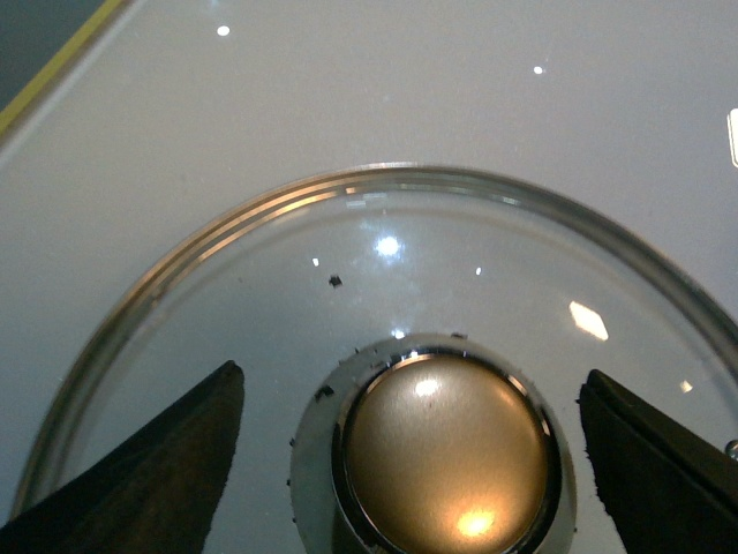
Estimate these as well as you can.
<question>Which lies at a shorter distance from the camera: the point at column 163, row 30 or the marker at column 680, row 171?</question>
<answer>not visible</answer>
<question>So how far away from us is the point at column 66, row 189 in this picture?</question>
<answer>around 20.8 cm</answer>
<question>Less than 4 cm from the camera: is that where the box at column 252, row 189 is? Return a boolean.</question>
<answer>not visible</answer>
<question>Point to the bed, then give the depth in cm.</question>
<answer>not in this picture</answer>
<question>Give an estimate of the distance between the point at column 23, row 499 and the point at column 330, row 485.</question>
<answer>around 11.0 cm</answer>
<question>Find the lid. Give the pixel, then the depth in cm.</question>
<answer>column 232, row 300, 17.5 cm</answer>
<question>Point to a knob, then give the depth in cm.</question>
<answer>column 449, row 456, 8.5 cm</answer>
